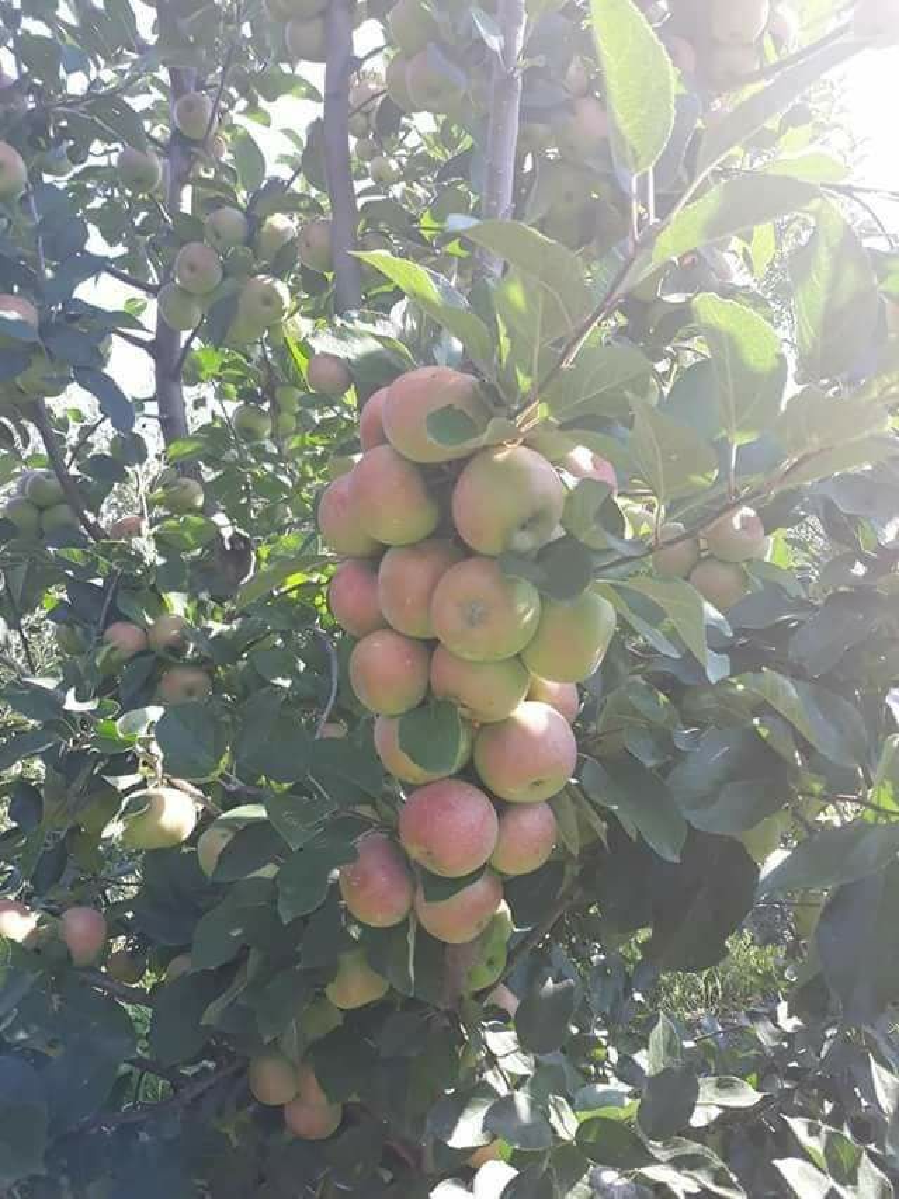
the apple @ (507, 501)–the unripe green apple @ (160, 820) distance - 49 cm
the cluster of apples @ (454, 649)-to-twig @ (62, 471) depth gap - 90 cm
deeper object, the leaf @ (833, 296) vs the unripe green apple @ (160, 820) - the unripe green apple
